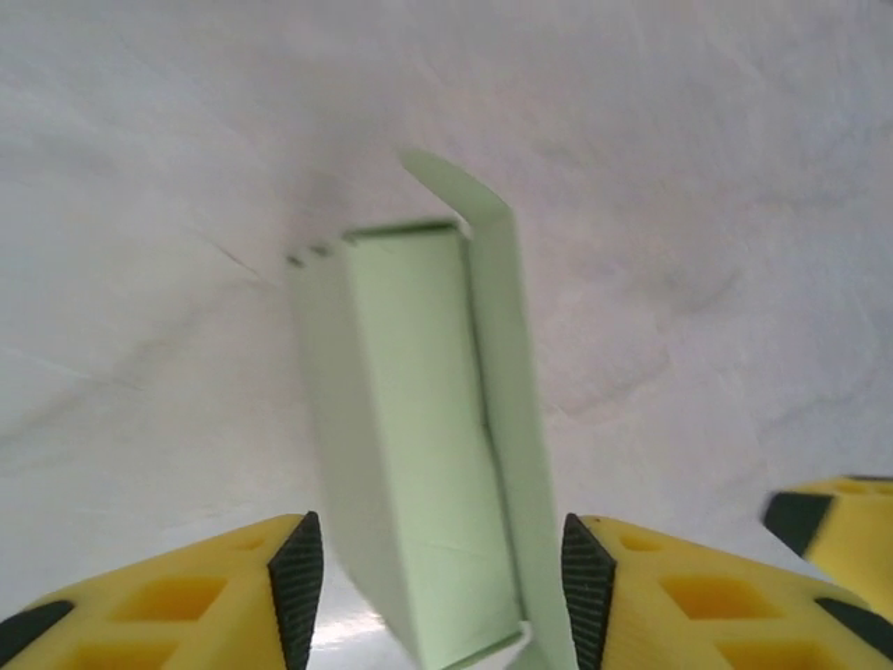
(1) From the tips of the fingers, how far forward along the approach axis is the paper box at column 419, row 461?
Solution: around 2.9in
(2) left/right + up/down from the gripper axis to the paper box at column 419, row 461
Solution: left 0.3in / down 1.6in
